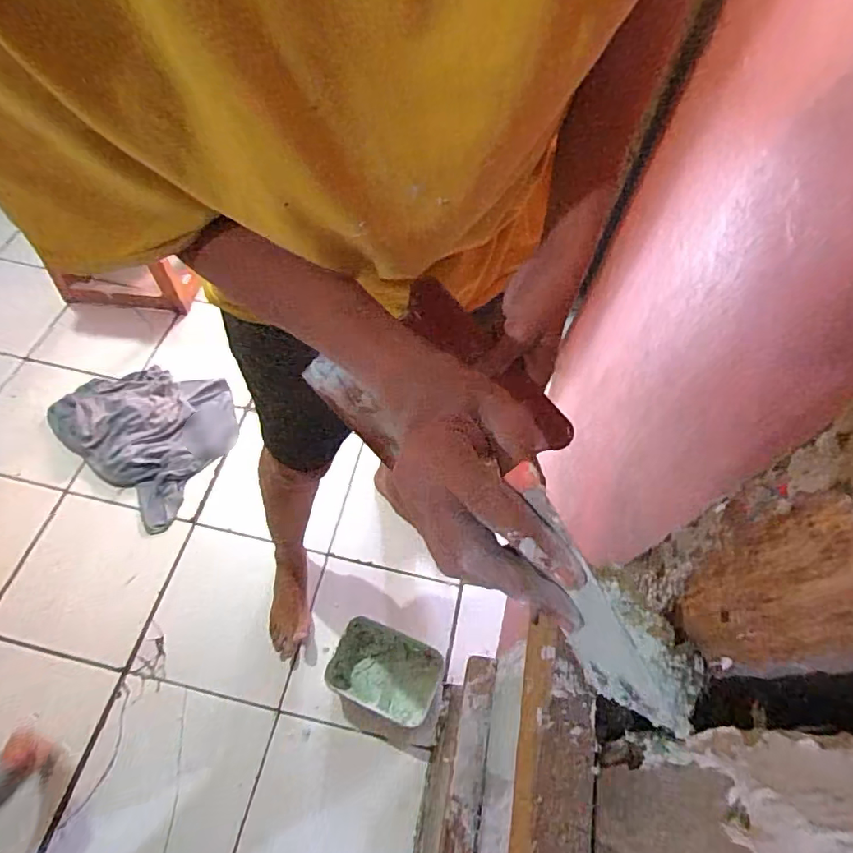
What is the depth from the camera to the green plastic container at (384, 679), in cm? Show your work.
Edge pixels: (335, 647), (436, 696)
Physical size across the view ≈ 21.1 cm
Apparent size = √((436 − 335)² + (696 − 647)²) = 112 px
Focal length ≈ 510 px
Depth = focal length × physical size ÷ apparent size = 510 × 21.1 ÷ 112 = 96.1 cm
